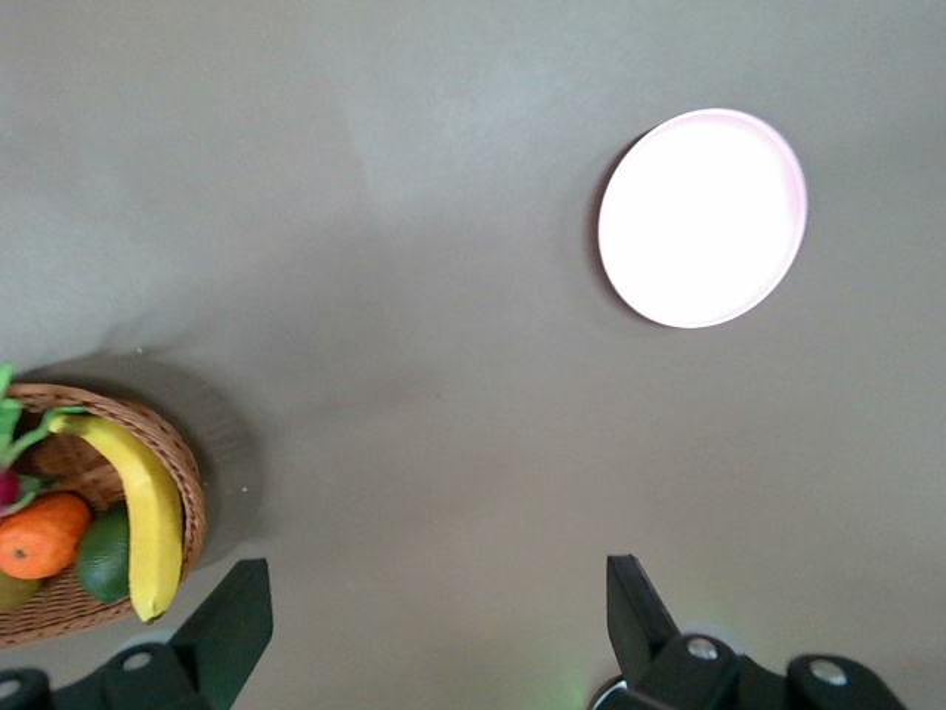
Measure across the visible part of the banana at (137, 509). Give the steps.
Real size ≈ 16.9 cm
Edge pixels: (94, 416), (175, 590)
Size in pixels = √((175 - 94)² + (590 - 416)²) = 192 px
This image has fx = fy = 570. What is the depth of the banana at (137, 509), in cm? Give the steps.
Distance from the camera = focal length · real size / size in pixels = 570 · 16.9 / 192 = 50.2 cm
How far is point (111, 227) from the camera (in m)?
0.505
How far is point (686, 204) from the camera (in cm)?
53.8
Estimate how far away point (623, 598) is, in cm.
13.0
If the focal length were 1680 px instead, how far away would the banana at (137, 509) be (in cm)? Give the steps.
Distance from the camera = focal length · real size / size in pixels = 1680 · 16.9 / 192 = 147.9 cm
